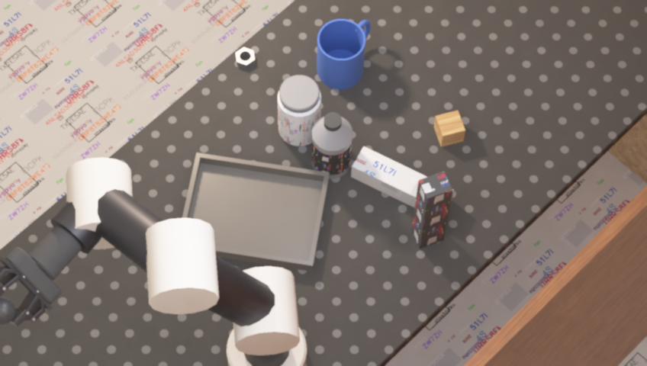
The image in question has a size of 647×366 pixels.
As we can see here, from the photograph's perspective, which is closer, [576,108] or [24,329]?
[24,329]

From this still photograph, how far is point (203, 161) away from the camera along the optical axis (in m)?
3.04

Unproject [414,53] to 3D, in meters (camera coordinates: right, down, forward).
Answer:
(0.165, -0.234, 3.154)

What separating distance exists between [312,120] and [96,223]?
520 mm

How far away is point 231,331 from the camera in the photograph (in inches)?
114.75

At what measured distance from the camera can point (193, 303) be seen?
2.52 meters

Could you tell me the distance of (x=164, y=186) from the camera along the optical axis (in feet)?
9.95

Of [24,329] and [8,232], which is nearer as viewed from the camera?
[24,329]

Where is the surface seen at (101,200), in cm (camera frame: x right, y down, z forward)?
(-33.6, 2.6, 262.9)

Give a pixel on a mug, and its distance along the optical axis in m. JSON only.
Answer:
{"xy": [342, 52], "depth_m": 3.148}

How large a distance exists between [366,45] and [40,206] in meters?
0.94

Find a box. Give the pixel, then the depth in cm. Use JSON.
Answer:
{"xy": [431, 210], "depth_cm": 285.2}

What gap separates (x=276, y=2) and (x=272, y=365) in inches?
52.57

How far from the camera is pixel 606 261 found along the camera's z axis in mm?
2607

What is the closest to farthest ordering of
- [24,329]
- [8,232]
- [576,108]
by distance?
[24,329]
[576,108]
[8,232]

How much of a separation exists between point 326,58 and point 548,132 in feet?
1.37

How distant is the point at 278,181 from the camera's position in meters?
3.04

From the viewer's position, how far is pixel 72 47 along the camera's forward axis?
153.77 inches

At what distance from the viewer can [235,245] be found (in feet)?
9.78
